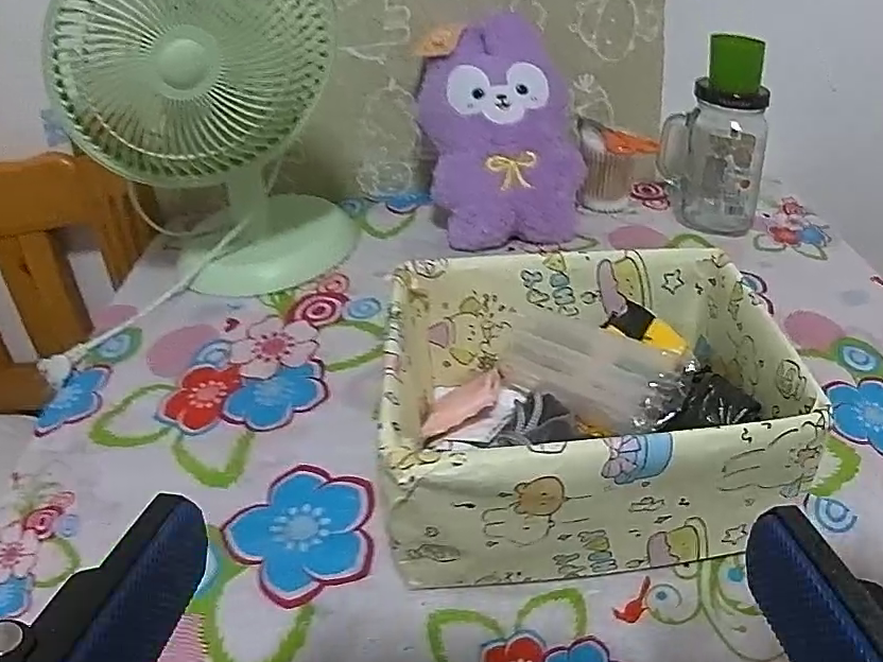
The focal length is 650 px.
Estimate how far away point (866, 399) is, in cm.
39.5
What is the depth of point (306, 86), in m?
0.445
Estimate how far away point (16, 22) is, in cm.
52.9
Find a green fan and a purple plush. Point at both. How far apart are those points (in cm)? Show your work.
Green fan: pixel (190, 30), depth ≈ 37.0 cm
Purple plush: pixel (491, 101), depth ≈ 55.5 cm
Offset across the image ≈ 20.2 cm
Depth offset = 55.5 − 37.0 = 18.5 cm
Distance = √(offset across the image² + depth offset²) = √(20.2² + 18.5²) = 27.4 cm
